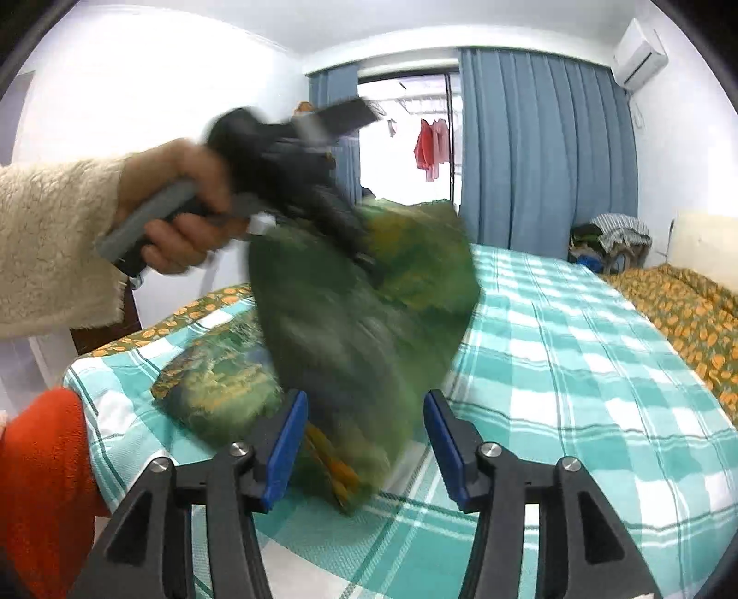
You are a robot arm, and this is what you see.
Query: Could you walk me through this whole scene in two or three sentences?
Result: In a bright bedroom, a person in a fleecy cream sleeve holds a dark gripper-like device over a bed with a checked sheet, where a dark green patterned fabric is blurred by movement. Black jaws with blue pads reach in from the bottom of the view. Behind the bed are blue-grey curtains, a doorway with red and pink clothes hanging beyond it, and a white air conditioner high on the wall.
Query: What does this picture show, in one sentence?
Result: It shows a hand using a dark gripper-like tool above a green patterned cloth on a checked bed in a white-walled bedroom.
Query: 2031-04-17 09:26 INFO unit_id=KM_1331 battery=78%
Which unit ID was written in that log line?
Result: KM_1331
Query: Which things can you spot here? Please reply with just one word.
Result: Bed, curtains, fabric, hand, gripper, clothes, pillow
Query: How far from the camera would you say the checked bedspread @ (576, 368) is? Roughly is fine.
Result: 16 inches
